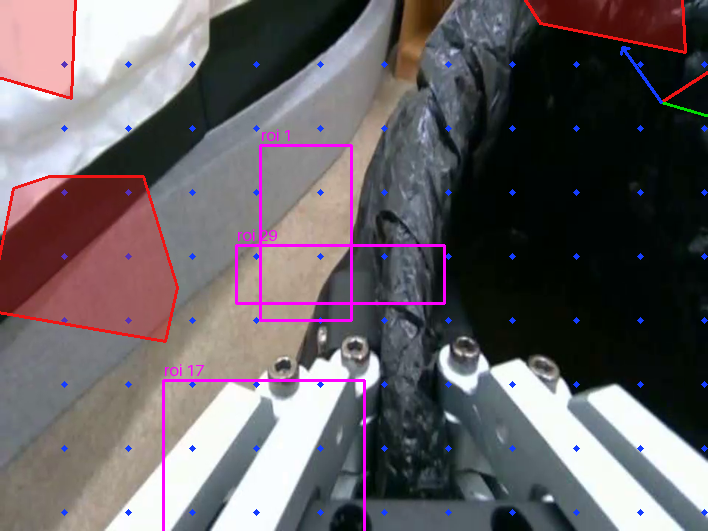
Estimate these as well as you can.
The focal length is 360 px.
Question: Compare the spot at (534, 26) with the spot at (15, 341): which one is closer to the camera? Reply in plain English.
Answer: The spot at (534, 26), it seems.

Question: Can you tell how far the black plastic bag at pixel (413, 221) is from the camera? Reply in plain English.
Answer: About 11.8 cm from the camera.

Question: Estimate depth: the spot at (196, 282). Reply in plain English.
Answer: 59.5 cm or so.

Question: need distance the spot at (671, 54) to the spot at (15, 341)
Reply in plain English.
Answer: The distance is about 56.8 cm.

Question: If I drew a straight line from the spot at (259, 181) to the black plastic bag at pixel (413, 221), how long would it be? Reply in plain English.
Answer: My estimate is 55.4 cm.

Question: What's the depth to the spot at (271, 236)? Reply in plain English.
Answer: I'd say 70.2 cm.

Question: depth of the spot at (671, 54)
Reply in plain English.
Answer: It's about 15.4 cm away.

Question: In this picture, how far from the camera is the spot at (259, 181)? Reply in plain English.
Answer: Looks like 63.0 cm.

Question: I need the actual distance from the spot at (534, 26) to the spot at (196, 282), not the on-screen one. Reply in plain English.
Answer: Close to 56.3 cm.

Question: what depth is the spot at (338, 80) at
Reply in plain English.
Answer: I'd estimate 72.6 cm.

